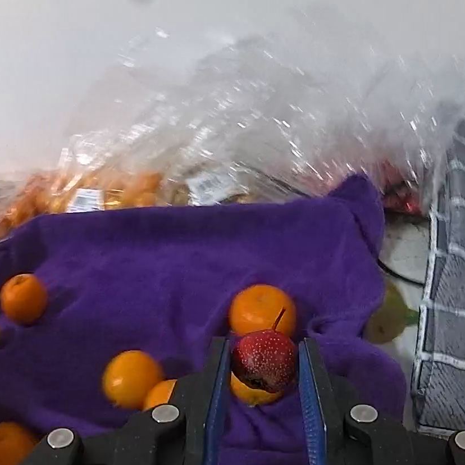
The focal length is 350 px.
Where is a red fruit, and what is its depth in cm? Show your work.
Position in the image: (264, 358)
Opposite edges: (264, 330), (264, 390)
Span in the image = 390 - 330 = 60 px
Actual span: about 2.1 cm
Distance from the camera = focal length * actual span / span in the image = 350 * 2.1 / 60 = 12.2 cm
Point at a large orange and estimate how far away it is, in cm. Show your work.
Position in the image: (255, 310)
Opposite edges: (230, 309), (296, 310)
Span in the image = sqrt((296 - 230)^2 + (310 - 309)^2) = 66 px
Actual span: about 4.0 cm
Distance from the camera = focal length * actual span / span in the image = 350 * 4.0 / 66 = 21.2 cm
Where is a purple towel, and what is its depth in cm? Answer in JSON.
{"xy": [152, 279], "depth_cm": 27.3}
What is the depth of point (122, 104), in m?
0.364
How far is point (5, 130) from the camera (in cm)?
41.1
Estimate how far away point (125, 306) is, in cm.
25.0
